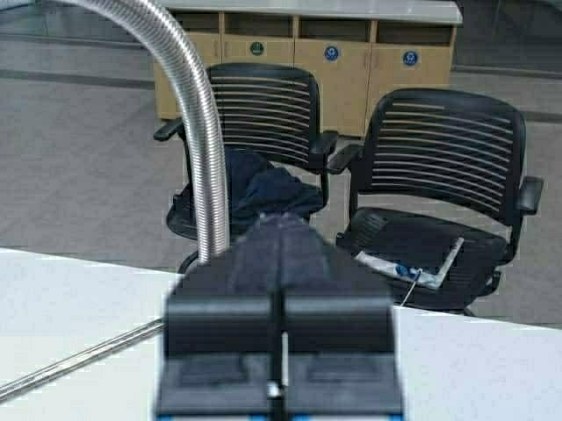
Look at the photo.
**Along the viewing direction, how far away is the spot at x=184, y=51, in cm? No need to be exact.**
33 centimetres

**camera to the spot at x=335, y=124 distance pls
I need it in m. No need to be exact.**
3.38 metres

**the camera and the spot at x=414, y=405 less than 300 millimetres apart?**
No

